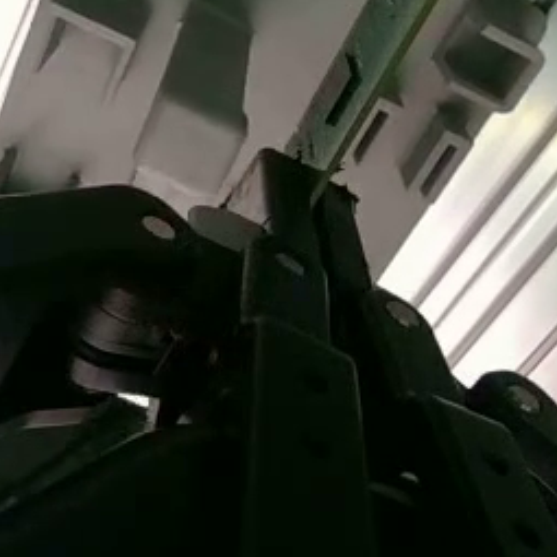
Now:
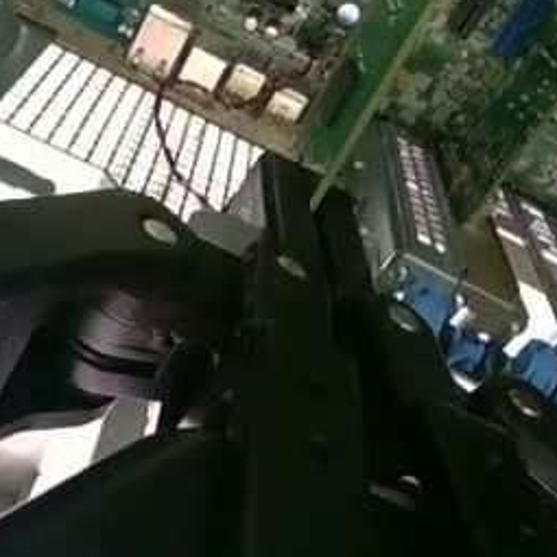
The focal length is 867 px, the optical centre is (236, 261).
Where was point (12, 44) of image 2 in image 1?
out of view
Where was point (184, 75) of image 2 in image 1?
out of view
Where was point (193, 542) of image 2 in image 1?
on the gripper
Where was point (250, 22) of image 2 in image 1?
out of view
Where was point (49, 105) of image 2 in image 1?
out of view
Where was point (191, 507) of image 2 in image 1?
on the gripper
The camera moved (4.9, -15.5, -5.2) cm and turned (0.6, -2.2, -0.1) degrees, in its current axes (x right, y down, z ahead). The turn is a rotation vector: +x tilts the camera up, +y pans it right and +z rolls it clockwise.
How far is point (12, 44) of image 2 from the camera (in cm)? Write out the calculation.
Match in image 1: out of view, so can't triangulate
Depth ≈ 28.0 cm
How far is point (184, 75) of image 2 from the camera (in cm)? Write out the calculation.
Match in image 1: out of view, so can't triangulate
Depth ≈ 31.6 cm
